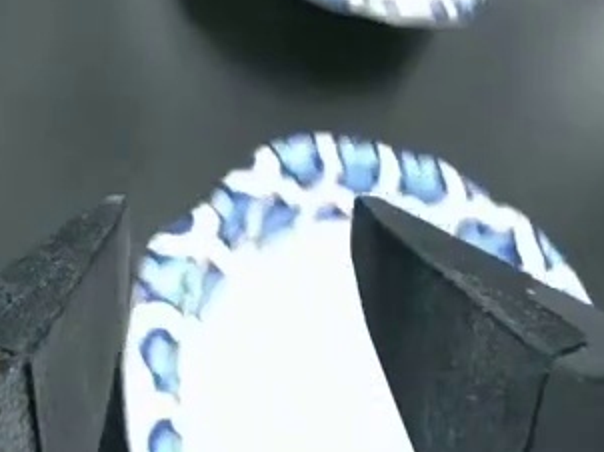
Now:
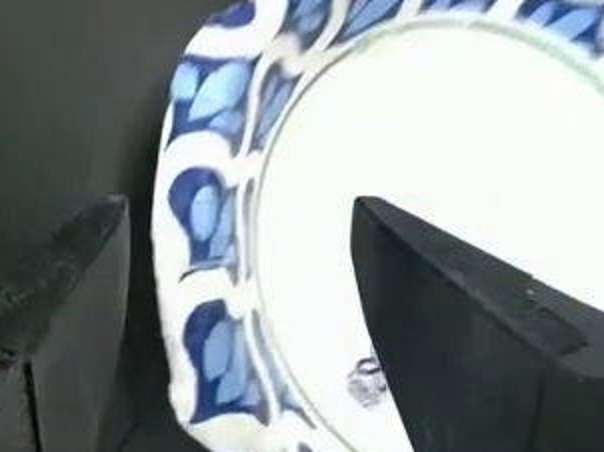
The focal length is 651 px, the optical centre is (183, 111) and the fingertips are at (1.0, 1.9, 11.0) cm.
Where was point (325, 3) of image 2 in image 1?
[241, 218]
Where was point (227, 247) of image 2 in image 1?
[173, 381]
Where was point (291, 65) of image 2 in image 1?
[219, 261]
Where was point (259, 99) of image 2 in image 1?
[197, 282]
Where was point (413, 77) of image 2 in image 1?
[306, 270]
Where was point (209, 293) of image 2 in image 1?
[163, 411]
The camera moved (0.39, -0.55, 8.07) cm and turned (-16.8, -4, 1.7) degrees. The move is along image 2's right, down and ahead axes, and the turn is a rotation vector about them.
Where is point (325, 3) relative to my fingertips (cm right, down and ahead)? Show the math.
In image 1: (241, 218)
Lens distortion: small
Without the rotation = (241, 218) rotated by (16.8, 4, -1.7) degrees = (287, 23)
Disparity in x = 287 - 325 = -38 px
Pixels from centre = 287 - 183 = 104 px
Depth = (focal length * move right - pixels from centre * move ahead) / disparity = (651 * 0.39 - 104 * 8.07) / (-38) = (253.89 - 839.28) / (-38) = -585.39 / (-38) = 15.4 cm
Right of the camera = (x - centre x) * depth / focal length = (325 - 183) * 15.4 / 651 = 3.4 cm
Down from the camera = (y - centre y) * depth / focal length = (3 - 111) * 15.4 / 651 = -2.6 cm
Offset = (right, down, depth) - fingertips = (3.4, -2.6, 15.4) - (1.0, 1.9, 11.0) = (2.4, -4.5, 4.4) cm
Between the fingers? no
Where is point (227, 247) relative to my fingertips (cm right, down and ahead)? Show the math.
In image 1: (173, 381)
Lens distortion: small
Without the rotation = (173, 381) rotated by (16.8, 4, -1.7) degrees = (223, 176)
Disparity in y = 176 - 247 = -71 px
Pixels from centre = 176 - 111 = 65 px
Depth = (focal length * move down - pixels from centre * move ahead) / disparity = (651 * (-0.55) - 65 * 8.07) / (-71) = (-358.05 - 524.55) / (-71) = -882.6 / (-71) = 12.4 cm
Right of the camera = (x - centre x) * depth / focal length = (227 - 183) * 12.4 / 651 = 0.8 cm
Down from the camera = (y - centre y) * depth / focal length = (247 - 111) * 12.4 / 651 = 2.6 cm
Offset = (right, down, depth) - fingertips = (0.8, 2.6, 12.4) - (1.0, 1.9, 11.0) = (-0.2, 0.7, 1.4) cm
Between the fingers? maybe
